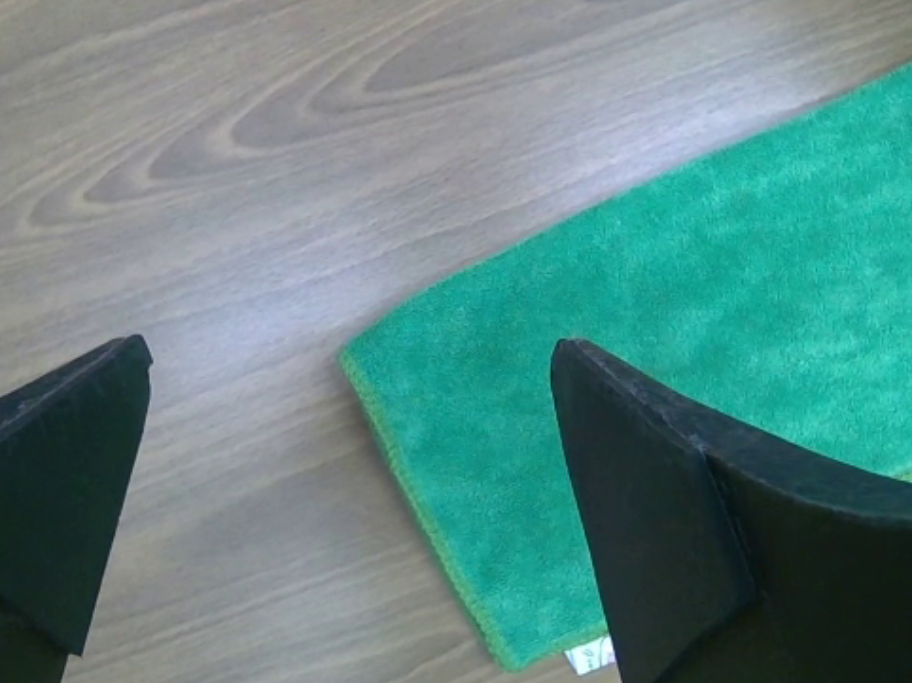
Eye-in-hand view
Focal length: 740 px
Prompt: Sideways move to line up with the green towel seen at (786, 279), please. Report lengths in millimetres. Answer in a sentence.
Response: Lining my fingers up with the green towel seen at (786, 279) takes a sideways move of 163mm right.

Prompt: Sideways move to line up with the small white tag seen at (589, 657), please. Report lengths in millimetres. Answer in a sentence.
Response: Lining my fingers up with the small white tag seen at (589, 657) takes a sideways move of 86mm right.

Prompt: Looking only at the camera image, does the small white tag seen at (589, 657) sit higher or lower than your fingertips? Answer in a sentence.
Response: The small white tag seen at (589, 657) is lower in the camera image.

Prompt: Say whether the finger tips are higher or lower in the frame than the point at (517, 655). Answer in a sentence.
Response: The finger tips are higher in the frame.

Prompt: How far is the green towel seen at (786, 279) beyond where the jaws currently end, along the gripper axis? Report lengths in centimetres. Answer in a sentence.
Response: Depth-wise, along the approach, the green towel seen at (786, 279) lies in front of the fingers by 9.4cm.

